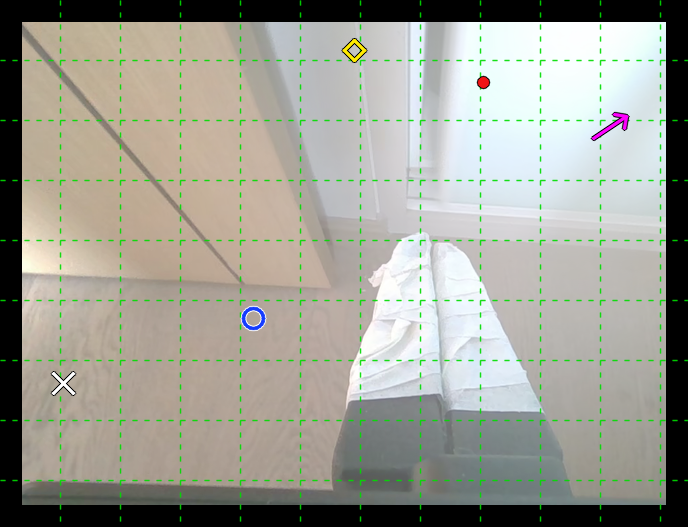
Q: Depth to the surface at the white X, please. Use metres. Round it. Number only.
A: 0.74
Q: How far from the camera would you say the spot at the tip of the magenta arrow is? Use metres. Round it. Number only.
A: 0.49
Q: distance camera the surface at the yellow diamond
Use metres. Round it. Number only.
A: 0.44
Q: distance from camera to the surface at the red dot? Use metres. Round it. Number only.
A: 0.49
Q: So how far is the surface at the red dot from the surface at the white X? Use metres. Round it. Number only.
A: 0.77
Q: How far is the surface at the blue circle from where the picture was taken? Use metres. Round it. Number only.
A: 0.75
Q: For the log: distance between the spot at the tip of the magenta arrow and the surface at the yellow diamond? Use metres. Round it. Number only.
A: 0.34
